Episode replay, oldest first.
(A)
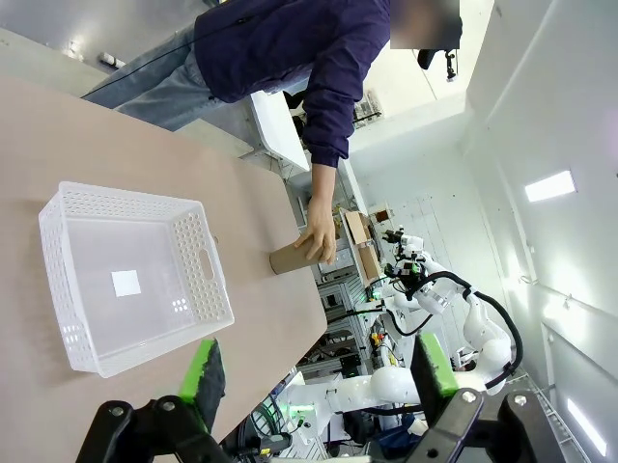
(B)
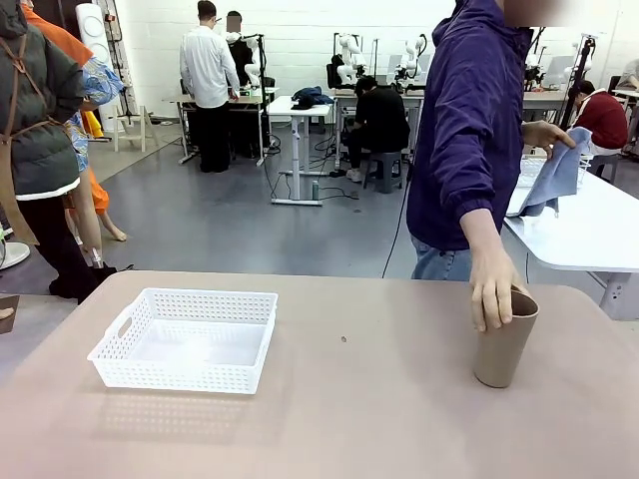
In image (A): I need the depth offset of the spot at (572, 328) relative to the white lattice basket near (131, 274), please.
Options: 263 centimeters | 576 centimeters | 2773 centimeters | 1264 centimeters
263 centimeters

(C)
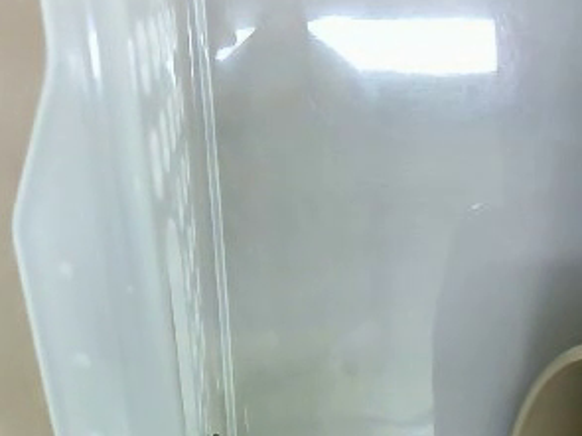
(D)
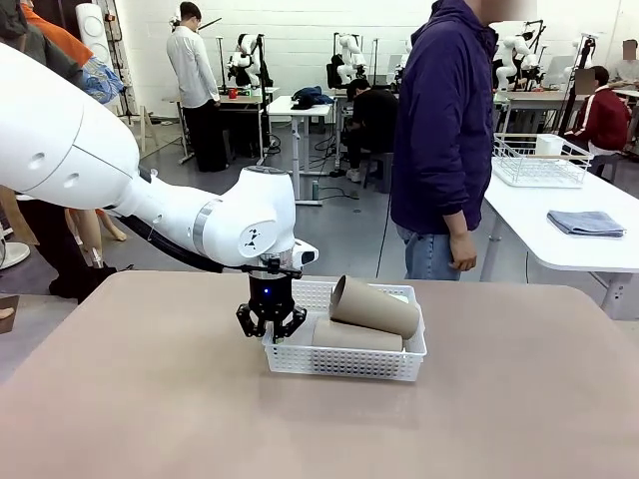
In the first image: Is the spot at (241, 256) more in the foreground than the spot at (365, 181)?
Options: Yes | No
Yes

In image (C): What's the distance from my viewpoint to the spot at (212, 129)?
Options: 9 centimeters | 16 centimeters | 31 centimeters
16 centimeters

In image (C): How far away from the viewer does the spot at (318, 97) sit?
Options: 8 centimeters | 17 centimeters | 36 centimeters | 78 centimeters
17 centimeters

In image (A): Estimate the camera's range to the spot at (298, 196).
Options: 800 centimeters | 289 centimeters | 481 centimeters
481 centimeters

